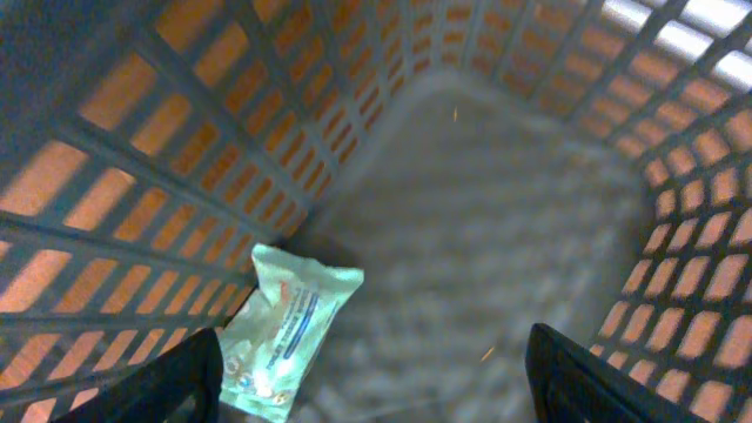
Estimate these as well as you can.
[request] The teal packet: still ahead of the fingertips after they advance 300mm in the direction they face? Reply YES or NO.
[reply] NO
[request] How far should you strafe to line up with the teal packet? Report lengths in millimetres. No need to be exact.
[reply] Left by 71mm
